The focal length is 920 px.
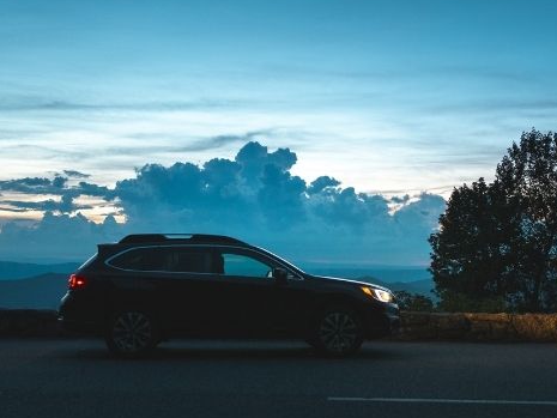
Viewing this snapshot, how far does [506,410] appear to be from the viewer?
9.25m

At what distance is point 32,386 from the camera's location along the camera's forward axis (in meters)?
10.8

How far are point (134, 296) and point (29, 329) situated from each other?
164 inches

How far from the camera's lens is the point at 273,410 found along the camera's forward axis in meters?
9.23

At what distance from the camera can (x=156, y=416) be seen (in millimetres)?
8858

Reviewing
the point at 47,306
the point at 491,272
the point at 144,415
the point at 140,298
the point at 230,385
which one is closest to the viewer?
the point at 144,415

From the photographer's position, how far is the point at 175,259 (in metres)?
14.1

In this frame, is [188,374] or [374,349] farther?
[374,349]

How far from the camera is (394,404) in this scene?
377 inches

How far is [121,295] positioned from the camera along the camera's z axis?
13831 mm

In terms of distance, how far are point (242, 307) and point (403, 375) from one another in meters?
3.03

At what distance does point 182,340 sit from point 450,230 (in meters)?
43.8

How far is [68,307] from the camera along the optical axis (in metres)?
13.9

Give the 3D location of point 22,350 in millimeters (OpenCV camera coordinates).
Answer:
(-4152, 2290, 14821)

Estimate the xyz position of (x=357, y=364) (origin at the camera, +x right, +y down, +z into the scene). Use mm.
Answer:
(1106, 2183, 13009)

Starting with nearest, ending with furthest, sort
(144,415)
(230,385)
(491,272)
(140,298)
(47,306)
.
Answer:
1. (144,415)
2. (230,385)
3. (140,298)
4. (47,306)
5. (491,272)

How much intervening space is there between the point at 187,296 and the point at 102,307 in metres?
1.29

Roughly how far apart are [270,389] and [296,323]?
334 centimetres

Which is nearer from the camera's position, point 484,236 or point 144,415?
point 144,415

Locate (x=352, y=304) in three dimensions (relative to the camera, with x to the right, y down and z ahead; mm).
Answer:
(1122, 1450, 14010)

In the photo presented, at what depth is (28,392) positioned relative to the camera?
10.3m

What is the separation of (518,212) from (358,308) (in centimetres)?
4794

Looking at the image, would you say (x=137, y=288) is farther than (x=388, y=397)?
Yes
